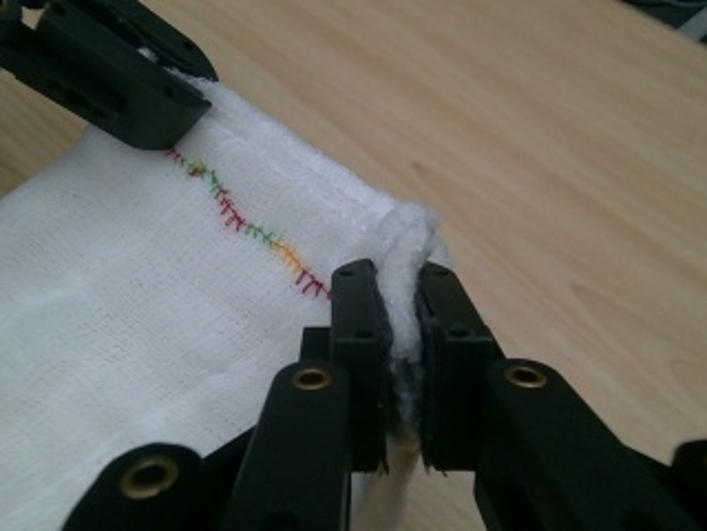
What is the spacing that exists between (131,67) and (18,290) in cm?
6.3

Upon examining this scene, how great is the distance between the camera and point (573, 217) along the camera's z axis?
187mm

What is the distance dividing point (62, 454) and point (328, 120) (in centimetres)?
15.1

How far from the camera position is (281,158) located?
0.120 meters

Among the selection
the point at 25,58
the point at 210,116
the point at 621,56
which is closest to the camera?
the point at 25,58

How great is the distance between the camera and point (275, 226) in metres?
0.113

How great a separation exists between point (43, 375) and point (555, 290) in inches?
6.10

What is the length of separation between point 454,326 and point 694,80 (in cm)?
24.5

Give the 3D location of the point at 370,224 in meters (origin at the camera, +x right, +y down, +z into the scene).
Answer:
(0.004, -0.009, 0.104)

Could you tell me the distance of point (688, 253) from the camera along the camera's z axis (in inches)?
7.21

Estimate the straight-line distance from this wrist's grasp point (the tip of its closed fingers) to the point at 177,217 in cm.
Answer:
5.8

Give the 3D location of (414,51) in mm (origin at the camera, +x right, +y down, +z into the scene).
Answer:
(29, -102, 229)

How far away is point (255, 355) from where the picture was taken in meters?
0.104

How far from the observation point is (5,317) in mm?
114

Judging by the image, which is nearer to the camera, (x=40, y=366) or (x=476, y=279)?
(x=40, y=366)

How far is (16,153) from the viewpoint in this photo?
17.7 centimetres

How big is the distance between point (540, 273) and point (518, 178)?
1.73 inches

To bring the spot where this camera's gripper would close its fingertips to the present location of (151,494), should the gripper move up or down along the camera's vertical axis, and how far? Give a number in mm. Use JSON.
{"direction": "down", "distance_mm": 16}

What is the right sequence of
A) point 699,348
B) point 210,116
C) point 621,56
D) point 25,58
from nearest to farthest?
point 25,58
point 210,116
point 699,348
point 621,56

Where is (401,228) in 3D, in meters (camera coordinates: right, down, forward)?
(0.010, -0.008, 0.100)

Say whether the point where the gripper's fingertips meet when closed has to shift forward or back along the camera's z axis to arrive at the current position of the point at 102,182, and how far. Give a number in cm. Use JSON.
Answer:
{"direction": "forward", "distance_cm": 2.1}

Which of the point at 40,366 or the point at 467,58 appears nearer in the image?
the point at 40,366

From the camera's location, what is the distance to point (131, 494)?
0.051 metres

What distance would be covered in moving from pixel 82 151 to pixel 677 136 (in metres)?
0.240

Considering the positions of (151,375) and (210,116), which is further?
(210,116)

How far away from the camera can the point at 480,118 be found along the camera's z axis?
210mm

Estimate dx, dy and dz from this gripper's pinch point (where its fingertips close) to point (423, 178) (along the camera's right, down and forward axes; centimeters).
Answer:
(1.9, -4.3, 7.7)
